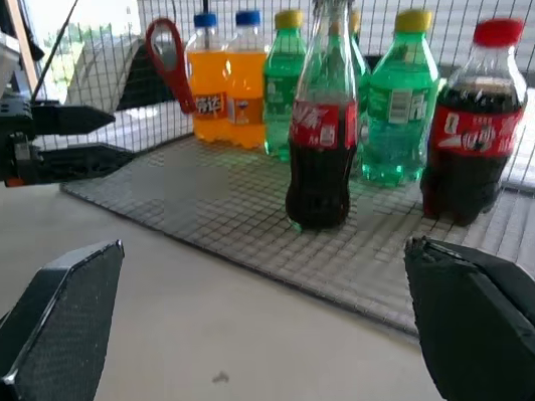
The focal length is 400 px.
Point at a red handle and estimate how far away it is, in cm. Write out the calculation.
Position in the image: (173, 76)
Opposite edges: (155, 20), (186, 113)
Size in pixels = √((186 − 155)² + (113 − 20)²) = 98 px
Real size ≈ 9.3 cm
Distance = focal length × real size / size in pixels = 400 × 9.3 / 98 = 38.0 cm
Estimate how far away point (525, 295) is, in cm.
6.7
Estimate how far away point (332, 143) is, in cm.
29.7
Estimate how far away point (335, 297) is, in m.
0.263
